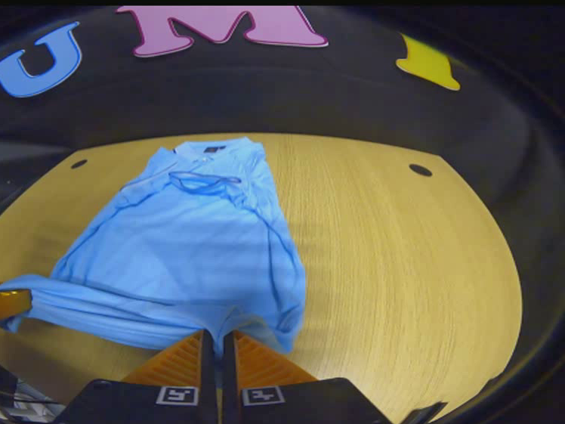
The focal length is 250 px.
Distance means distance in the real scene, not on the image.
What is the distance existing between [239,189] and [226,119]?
317 millimetres

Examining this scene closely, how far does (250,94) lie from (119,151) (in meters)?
0.416

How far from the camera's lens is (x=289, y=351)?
7.29 inches

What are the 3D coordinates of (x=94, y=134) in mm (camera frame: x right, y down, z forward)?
(-557, -305, 553)

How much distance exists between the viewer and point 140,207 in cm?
35.5

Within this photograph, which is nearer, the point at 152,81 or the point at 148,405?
the point at 148,405

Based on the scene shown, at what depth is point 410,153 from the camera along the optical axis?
0.588 meters

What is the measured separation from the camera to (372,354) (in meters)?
0.187

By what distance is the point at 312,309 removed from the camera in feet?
0.752

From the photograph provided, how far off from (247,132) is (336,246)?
45.0cm

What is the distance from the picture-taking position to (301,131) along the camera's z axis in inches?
24.07

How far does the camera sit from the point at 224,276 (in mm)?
258

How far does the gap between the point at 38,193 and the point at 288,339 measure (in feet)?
2.463

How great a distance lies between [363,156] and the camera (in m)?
0.530

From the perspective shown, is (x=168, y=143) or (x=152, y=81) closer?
(x=152, y=81)

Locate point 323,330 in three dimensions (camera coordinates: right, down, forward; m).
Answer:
(0.048, 0.128, 0.209)

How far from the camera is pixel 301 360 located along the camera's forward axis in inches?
7.13

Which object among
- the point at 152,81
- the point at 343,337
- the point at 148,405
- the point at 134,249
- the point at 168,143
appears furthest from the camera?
the point at 168,143

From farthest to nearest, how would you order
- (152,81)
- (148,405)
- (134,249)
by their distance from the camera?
(152,81) > (134,249) > (148,405)

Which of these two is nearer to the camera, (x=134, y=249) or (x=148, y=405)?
(x=148, y=405)

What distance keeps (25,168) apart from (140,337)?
93.6 cm

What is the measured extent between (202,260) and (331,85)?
1.647 feet

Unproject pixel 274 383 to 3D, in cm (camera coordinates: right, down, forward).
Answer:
(0.2, 7.5, 7.3)
